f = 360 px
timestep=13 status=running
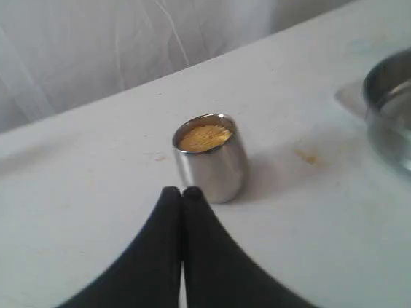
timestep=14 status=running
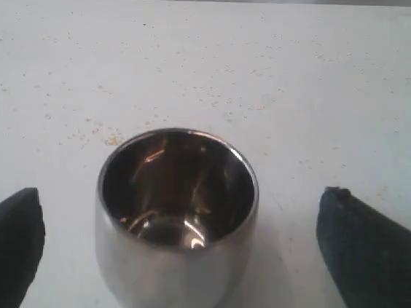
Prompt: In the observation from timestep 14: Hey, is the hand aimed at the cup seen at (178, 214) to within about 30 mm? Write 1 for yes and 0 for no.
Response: 0

